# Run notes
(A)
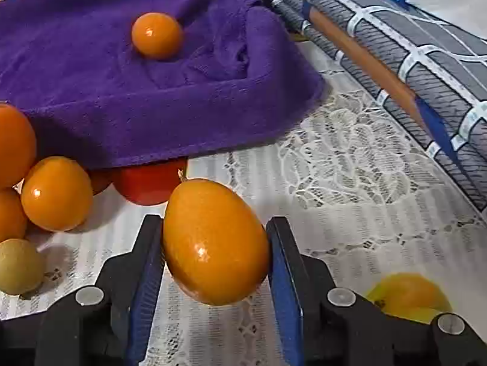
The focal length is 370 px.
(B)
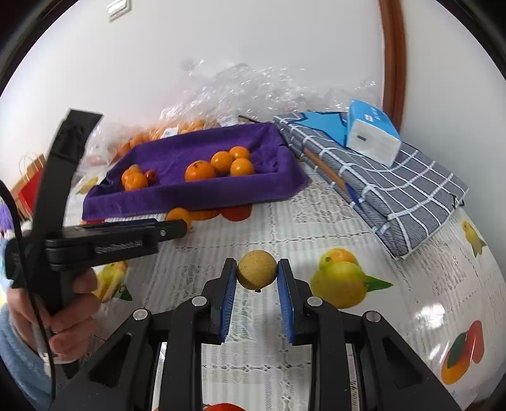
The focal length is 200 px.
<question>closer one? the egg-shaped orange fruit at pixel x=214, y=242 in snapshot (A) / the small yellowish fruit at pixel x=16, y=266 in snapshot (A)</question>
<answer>The egg-shaped orange fruit</answer>
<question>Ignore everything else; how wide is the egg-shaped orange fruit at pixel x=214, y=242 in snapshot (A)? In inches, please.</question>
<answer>1.2 in</answer>
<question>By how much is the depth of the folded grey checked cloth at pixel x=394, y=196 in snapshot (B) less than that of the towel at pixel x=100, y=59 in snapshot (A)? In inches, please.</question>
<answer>2.5 in</answer>
